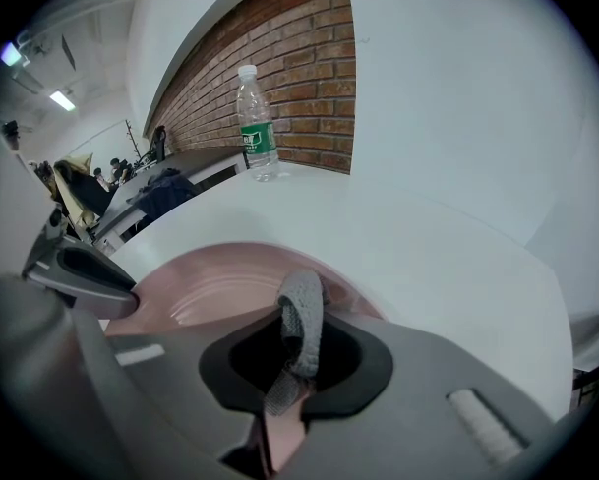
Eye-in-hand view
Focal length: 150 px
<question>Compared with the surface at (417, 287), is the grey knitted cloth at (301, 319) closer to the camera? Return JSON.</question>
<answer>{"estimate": true}</answer>
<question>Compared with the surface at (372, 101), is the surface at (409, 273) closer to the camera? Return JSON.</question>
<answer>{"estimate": true}</answer>
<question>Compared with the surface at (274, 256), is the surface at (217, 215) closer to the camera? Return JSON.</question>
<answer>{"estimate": false}</answer>
